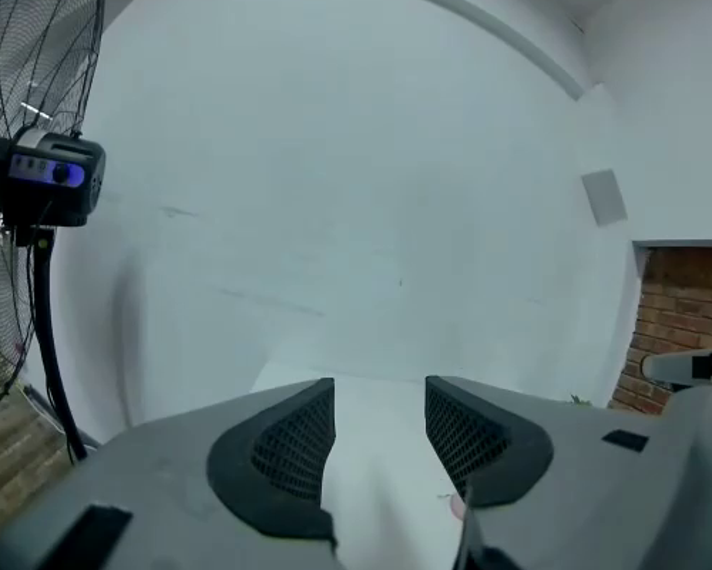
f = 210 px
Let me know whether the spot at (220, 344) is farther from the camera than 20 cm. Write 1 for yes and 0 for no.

1

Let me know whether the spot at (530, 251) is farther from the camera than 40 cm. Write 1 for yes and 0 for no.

1

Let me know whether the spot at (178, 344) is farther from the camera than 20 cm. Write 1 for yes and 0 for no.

1

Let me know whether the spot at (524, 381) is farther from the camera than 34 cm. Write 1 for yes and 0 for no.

1

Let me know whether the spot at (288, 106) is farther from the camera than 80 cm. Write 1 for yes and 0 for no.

0

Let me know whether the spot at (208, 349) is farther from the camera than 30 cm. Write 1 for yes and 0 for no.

1

